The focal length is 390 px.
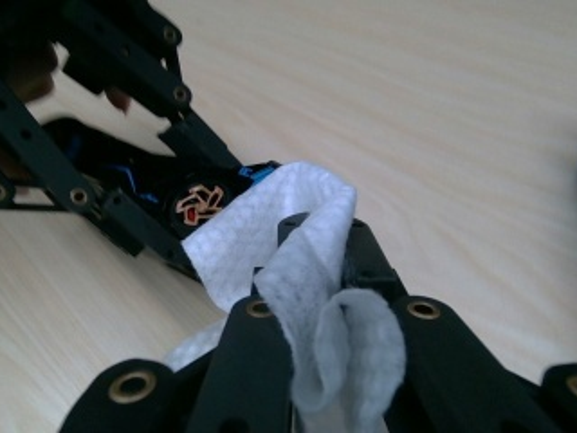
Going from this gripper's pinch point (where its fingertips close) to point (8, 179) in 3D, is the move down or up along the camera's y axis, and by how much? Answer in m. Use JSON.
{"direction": "up", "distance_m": 0.018}

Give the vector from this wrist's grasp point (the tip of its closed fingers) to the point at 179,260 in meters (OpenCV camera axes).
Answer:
(-0.047, 0.010, 0.031)

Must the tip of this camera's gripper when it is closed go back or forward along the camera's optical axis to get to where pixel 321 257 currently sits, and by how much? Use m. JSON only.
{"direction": "back", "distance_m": 0.026}

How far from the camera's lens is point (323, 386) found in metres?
0.064

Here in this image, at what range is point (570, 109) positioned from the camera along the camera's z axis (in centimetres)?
25.1

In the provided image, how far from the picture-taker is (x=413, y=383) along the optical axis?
0.187ft

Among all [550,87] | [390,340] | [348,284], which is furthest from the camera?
[550,87]

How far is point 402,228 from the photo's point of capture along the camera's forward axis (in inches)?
7.98

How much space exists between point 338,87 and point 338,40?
71mm

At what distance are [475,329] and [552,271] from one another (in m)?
0.050

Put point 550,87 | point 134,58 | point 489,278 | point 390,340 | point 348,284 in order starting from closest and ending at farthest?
point 390,340
point 348,284
point 134,58
point 489,278
point 550,87

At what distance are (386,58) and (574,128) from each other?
13.7 cm

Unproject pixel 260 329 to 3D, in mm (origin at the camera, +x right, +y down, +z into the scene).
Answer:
(-5, 19, 66)

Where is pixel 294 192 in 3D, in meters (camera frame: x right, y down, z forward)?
(0.002, -0.007, 0.110)

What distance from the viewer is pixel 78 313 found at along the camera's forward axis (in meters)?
0.186

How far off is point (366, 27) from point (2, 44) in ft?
0.966

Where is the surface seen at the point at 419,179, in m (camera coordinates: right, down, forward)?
(0.074, -0.021, 0.223)

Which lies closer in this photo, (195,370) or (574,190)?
(195,370)

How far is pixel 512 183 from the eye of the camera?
216 mm

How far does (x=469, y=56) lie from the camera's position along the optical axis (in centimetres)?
29.9

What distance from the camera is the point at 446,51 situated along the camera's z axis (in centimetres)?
30.6

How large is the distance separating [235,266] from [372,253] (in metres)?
0.042

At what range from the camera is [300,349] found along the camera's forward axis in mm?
68

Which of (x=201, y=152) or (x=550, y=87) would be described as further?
(x=550, y=87)

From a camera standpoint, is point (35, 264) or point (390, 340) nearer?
point (390, 340)

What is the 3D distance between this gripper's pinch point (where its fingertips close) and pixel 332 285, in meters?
0.029

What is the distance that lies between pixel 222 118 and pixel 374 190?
12.1cm
